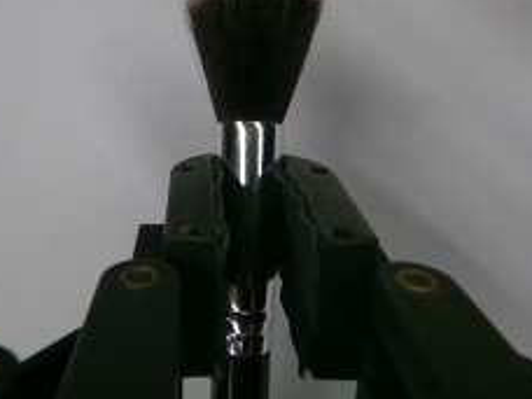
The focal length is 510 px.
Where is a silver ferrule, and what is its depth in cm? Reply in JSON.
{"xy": [250, 138], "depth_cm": 8.3}
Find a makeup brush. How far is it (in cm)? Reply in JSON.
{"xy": [255, 3], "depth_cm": 7.8}
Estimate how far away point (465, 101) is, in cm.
14.1
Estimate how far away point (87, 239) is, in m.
0.15
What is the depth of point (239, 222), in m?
0.09
